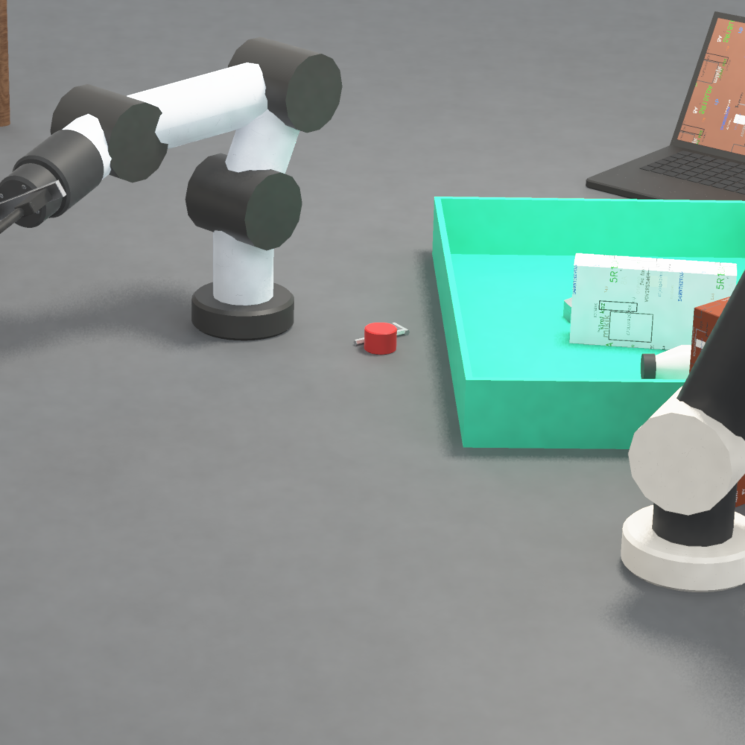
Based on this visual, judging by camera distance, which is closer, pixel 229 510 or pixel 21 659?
pixel 21 659

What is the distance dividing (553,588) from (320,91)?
0.767m

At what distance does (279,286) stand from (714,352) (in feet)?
2.636

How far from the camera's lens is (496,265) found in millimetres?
3188

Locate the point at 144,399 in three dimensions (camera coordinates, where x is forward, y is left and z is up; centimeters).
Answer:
(277.2, 24.2, -2.9)

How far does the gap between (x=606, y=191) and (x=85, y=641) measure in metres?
1.422

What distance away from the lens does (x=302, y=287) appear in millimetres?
3108

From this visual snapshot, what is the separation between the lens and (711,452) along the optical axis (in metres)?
2.328

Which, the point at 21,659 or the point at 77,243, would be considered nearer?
the point at 21,659

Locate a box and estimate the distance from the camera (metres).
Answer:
(642, 299), 2.918 metres

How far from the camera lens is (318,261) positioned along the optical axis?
3.194 m

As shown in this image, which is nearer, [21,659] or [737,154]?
[21,659]

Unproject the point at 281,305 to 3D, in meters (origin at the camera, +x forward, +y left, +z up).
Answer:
(2.948, 0.103, 0.076)

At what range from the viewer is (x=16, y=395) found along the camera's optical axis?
2774 millimetres

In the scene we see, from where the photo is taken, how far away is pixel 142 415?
2.732 meters

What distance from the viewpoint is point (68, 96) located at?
2.869 meters

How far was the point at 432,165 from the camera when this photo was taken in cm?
357.5

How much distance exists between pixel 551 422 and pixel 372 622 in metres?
0.438
